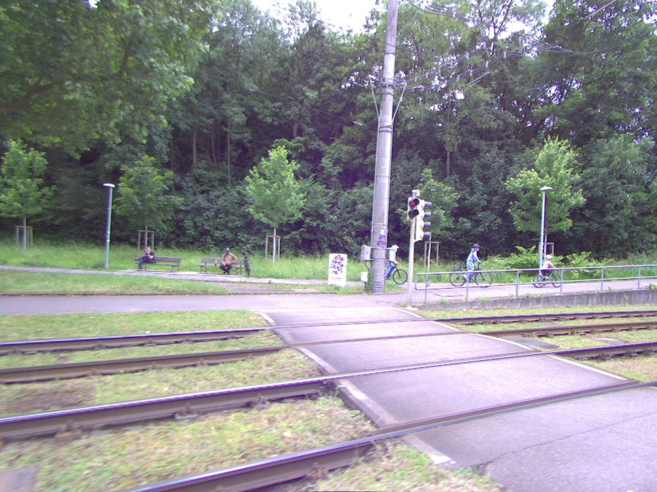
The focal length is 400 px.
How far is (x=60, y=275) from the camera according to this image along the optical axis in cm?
1292

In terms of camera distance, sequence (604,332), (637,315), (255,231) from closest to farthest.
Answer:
(604,332), (637,315), (255,231)

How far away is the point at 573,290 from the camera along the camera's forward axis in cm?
1392

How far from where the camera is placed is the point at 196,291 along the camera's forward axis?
39.1ft

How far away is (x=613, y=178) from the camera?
22.4 meters

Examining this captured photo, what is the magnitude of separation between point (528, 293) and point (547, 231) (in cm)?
1554

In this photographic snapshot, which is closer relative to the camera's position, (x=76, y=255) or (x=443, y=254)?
(x=76, y=255)

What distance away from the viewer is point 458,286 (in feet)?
49.5

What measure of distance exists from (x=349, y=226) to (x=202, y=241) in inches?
461

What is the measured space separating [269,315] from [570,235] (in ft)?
69.9

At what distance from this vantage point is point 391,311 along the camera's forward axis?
947 centimetres

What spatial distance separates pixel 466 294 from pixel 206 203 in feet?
79.9

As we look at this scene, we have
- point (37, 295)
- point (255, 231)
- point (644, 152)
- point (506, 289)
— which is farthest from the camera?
point (255, 231)

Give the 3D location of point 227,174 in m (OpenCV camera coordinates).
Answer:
(-8.67, -5.94, 35.31)

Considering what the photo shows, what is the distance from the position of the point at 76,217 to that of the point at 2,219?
648 cm

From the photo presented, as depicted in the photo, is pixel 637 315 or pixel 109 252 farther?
pixel 109 252

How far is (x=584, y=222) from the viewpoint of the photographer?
22031 millimetres

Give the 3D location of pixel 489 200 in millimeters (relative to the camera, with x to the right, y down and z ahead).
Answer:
(10616, -2884, 26244)

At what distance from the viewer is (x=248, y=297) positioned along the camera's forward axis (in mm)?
11121

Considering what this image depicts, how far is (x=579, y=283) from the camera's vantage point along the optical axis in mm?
16320

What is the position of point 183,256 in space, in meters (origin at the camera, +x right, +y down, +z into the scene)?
(-7.65, 0.54, 21.71)

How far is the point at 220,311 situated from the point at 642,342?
8.29 meters

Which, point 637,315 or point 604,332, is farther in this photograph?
point 637,315
